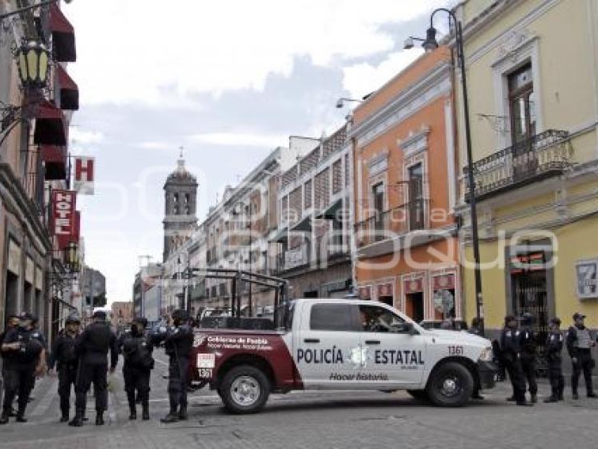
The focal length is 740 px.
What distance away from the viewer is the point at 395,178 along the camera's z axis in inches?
1023

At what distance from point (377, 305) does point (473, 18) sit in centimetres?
1108

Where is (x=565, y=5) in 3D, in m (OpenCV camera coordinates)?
(6.12, -5.02, 17.02)

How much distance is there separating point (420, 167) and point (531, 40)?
6.85m

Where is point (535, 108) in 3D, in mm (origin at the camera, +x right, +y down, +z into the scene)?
(5818, -2851, 18197)

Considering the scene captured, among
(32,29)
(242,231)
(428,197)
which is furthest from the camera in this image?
(242,231)

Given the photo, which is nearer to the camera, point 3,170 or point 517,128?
point 3,170

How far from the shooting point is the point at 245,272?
17.8 metres

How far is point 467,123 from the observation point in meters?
18.4

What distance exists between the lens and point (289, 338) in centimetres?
1258

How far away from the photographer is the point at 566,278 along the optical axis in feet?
56.1

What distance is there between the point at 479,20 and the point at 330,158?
1334 cm

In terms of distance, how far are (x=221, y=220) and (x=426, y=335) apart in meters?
48.1

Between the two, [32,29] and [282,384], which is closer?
[282,384]

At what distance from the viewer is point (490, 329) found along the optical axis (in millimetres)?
19949

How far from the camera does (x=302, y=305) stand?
1279 centimetres

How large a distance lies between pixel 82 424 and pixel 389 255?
16124 mm

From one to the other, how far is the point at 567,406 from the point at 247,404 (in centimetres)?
557

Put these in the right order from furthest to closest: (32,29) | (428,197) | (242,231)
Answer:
(242,231) → (428,197) → (32,29)

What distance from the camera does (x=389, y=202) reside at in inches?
1038

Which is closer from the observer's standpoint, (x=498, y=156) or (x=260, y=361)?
(x=260, y=361)

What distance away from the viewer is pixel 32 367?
484 inches

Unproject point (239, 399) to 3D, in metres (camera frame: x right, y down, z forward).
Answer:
(-0.98, 2.89, 12.27)
